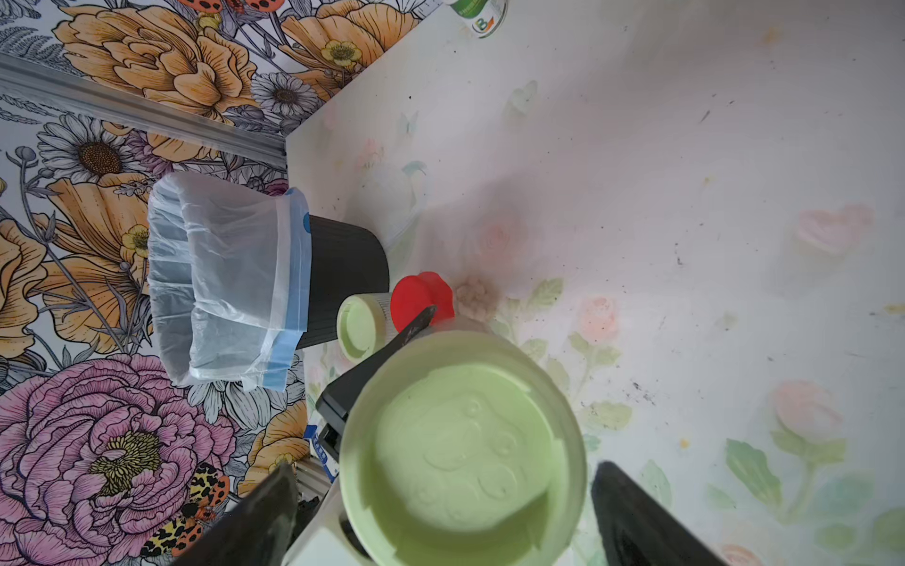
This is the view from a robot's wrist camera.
### The green lid located at (359, 319) closer than 17 centimetres to the fingertips?
Nope

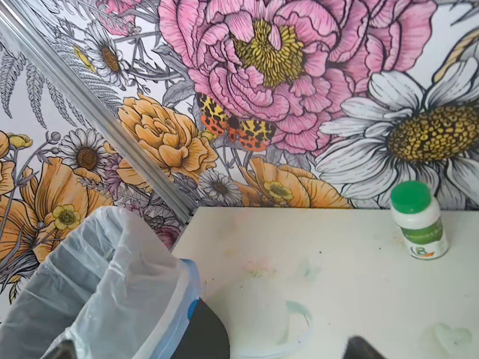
### The white green-capped bottle located at (414, 208) closer than 20 centimetres to the fingertips?
Nope

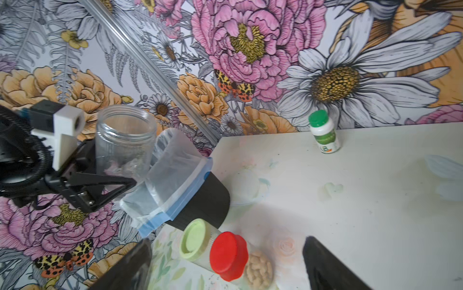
### The pale green round lid located at (196, 233) closer than 10 centimetres to the fingertips?
Nope

